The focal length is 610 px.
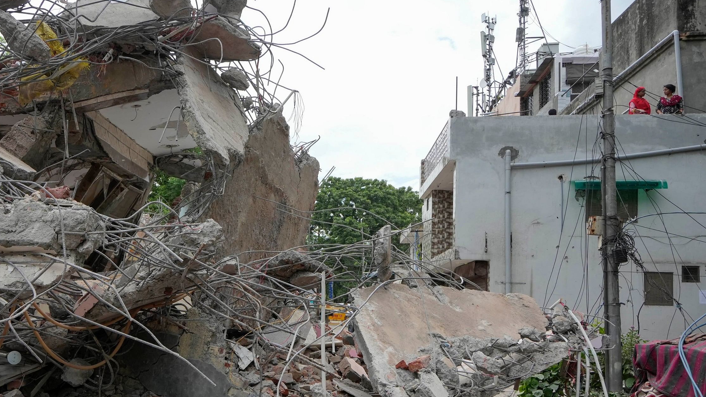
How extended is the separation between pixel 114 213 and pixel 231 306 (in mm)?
2174

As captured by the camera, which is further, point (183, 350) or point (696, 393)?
point (696, 393)

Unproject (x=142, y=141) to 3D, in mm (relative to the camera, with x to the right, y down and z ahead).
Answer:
(-2230, -613, 6182)

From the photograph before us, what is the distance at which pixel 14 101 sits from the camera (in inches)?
185

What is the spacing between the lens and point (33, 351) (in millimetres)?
3451

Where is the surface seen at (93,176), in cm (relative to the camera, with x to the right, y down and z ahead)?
(-262, -23, 581)

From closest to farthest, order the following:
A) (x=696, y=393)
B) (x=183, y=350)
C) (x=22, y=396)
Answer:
(x=22, y=396) < (x=183, y=350) < (x=696, y=393)

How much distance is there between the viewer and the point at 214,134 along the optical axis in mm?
4539

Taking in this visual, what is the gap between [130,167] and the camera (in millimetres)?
6052

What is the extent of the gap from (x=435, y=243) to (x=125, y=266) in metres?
13.8

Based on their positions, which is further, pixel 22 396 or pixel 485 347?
pixel 485 347

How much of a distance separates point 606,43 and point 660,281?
6.09 meters

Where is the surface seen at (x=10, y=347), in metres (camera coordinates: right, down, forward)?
(-2.32, 1.01, 3.75)

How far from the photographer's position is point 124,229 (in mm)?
3582

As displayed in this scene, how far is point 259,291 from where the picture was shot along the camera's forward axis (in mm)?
4996

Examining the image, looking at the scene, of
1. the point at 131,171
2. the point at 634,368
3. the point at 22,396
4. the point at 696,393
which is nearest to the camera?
the point at 22,396

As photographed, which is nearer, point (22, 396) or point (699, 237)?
point (22, 396)

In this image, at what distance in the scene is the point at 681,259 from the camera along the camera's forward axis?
46.0 ft

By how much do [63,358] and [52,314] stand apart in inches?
23.7

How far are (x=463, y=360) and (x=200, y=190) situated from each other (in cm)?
251

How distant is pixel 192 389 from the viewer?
416 cm

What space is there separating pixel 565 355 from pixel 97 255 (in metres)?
3.94

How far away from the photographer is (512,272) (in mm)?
13503
